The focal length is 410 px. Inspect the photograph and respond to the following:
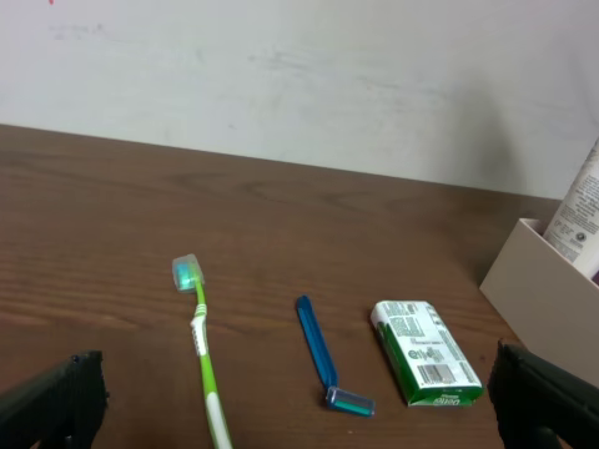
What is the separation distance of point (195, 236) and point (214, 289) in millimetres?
82

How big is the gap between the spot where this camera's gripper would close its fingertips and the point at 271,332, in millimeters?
239

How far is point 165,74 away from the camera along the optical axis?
527mm

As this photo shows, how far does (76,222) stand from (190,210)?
115 millimetres

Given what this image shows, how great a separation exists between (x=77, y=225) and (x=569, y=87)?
699mm

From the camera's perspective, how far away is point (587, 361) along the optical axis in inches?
12.07

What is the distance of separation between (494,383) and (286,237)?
0.359m

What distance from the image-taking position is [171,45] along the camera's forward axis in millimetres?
509

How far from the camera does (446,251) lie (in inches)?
19.65

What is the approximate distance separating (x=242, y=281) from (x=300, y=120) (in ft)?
0.994

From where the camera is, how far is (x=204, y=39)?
0.511 m

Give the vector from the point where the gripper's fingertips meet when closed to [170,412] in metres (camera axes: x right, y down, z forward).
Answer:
(-0.078, 0.084, 0.156)

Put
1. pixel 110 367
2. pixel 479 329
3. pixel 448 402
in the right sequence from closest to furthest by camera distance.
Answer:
pixel 110 367 → pixel 448 402 → pixel 479 329

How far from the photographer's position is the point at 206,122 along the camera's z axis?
1.876 feet

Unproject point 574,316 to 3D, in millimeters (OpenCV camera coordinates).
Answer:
(217, 72, 322)

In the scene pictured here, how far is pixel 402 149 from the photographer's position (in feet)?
2.097

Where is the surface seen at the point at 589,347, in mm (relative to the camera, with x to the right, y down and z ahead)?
(214, 91, 302)

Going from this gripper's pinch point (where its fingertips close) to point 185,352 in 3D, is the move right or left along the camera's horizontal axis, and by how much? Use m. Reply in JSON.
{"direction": "left", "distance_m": 0.080}

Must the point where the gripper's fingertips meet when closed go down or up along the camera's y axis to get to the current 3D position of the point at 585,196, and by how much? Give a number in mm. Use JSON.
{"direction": "up", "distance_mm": 57}

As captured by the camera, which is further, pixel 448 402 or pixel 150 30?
pixel 150 30

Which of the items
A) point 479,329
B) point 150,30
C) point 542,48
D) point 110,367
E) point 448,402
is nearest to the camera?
point 110,367

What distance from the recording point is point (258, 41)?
0.522 meters

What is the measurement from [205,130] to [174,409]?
1.360 ft

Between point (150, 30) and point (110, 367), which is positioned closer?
point (110, 367)

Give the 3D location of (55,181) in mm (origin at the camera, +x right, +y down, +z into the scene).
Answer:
(-272, -48, 443)

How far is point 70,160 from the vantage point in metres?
0.491
